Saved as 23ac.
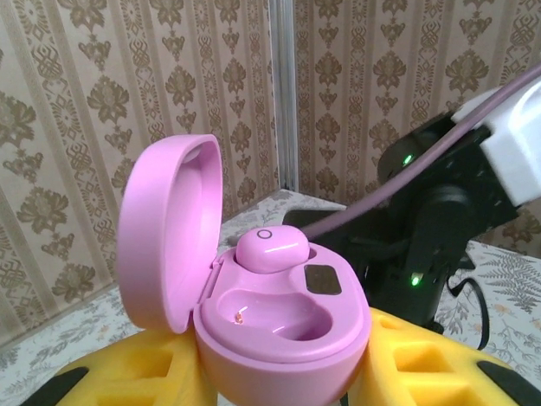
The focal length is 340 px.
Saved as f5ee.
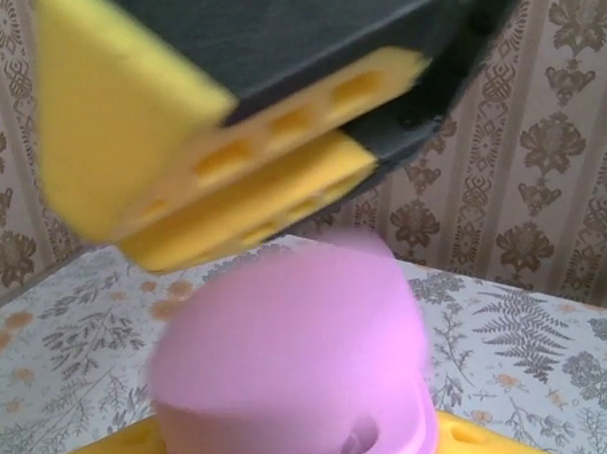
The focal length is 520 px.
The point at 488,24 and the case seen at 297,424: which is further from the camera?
the point at 488,24
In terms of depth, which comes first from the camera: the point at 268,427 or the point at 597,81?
the point at 268,427
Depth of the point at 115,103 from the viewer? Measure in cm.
7.1 centimetres
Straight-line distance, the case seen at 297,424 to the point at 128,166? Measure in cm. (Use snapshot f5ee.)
4.3 centimetres
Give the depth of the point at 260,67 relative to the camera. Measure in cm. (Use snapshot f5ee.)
6.7 centimetres
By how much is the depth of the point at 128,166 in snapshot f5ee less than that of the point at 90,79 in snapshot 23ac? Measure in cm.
43.5 centimetres
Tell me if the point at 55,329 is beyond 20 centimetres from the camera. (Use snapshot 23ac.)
yes
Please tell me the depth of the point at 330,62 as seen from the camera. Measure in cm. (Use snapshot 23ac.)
74.3 centimetres
